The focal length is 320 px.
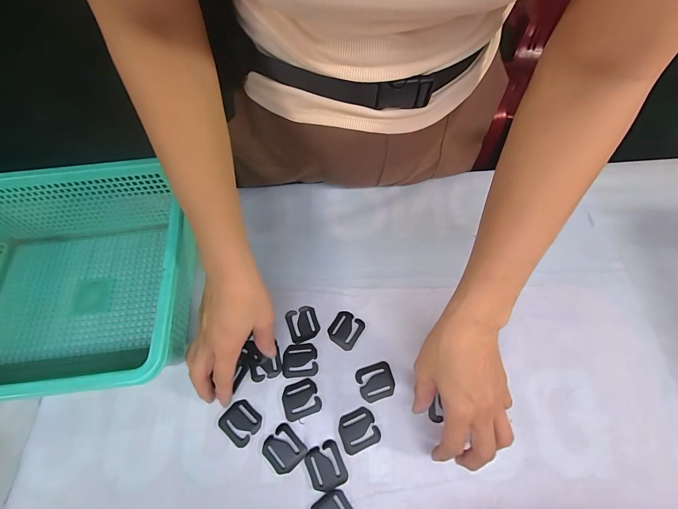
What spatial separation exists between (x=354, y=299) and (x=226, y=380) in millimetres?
164

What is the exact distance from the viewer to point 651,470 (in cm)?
29.9

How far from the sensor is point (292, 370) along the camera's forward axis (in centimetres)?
35.2

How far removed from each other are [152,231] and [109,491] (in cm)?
29.1

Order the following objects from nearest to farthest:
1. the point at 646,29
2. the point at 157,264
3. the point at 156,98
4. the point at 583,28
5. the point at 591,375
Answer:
the point at 646,29, the point at 583,28, the point at 156,98, the point at 591,375, the point at 157,264

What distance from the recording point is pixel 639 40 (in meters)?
0.185

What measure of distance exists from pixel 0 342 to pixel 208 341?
11.25 inches

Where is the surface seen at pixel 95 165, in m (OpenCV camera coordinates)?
(-0.270, -0.098, 0.351)

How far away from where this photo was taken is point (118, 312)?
0.384m

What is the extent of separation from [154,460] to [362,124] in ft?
1.287

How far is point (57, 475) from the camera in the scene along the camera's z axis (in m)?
0.312

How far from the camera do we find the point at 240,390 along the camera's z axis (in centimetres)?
34.4

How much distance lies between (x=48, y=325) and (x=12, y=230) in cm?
14.3

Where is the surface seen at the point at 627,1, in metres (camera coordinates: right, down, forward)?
(0.162, -0.142, 0.178)

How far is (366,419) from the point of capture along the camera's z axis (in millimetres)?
327

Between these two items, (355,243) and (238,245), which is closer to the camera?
(238,245)

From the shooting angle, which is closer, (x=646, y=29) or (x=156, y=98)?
(x=646, y=29)

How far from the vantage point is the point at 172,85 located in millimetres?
253

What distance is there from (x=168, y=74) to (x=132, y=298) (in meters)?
0.270

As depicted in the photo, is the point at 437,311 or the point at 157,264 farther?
the point at 157,264

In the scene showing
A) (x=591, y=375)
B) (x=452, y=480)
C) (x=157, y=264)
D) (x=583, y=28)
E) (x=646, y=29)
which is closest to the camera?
(x=646, y=29)

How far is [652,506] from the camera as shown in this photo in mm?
292

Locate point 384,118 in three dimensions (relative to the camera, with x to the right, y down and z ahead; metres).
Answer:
(0.043, -0.130, 0.301)
